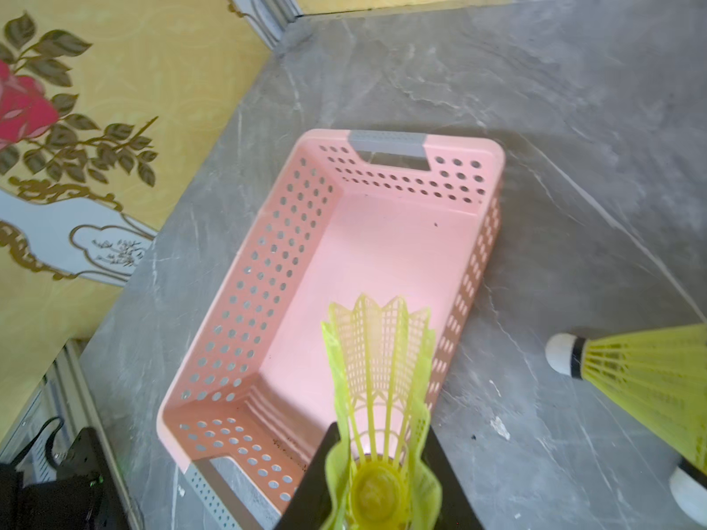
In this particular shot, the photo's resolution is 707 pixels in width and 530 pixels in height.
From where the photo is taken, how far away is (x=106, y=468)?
403 millimetres

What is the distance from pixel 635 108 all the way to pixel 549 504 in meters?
0.301

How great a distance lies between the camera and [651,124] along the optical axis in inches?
9.13

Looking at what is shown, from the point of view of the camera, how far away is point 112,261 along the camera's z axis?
0.585m

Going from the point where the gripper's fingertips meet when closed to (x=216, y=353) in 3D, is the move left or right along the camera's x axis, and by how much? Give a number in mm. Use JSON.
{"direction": "left", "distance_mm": 139}

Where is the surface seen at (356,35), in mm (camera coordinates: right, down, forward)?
(6, -345, 486)

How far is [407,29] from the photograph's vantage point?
43.0 cm

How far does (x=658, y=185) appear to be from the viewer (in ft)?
0.704

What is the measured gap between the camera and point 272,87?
0.557 metres

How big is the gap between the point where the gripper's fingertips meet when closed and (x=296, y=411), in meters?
0.233

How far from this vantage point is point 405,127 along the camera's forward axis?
36.4 centimetres

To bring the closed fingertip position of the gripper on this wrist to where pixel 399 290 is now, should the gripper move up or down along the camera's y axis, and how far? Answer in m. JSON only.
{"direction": "up", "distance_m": 0.028}

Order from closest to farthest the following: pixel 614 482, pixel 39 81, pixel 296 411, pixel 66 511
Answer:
pixel 614 482
pixel 296 411
pixel 66 511
pixel 39 81

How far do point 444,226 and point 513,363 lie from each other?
0.130 metres

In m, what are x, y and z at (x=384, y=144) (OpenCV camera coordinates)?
(0.028, -0.097, 0.258)

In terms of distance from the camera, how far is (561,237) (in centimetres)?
23.6

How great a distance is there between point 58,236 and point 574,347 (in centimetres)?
71.9

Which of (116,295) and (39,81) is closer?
(39,81)

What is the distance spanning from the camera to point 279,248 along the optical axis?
328mm

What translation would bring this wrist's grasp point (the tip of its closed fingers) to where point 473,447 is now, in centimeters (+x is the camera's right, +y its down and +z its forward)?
(8.3, 7.6, 12.3)

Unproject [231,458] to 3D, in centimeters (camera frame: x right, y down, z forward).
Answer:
(-10.4, 15.5, 26.3)

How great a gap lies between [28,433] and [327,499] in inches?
28.97

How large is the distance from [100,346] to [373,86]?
0.589m

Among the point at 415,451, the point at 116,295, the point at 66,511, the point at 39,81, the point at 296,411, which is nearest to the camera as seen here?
the point at 415,451

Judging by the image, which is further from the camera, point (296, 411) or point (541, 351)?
point (296, 411)

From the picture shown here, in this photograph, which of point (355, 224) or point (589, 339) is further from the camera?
point (355, 224)

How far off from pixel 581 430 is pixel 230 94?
71.7cm
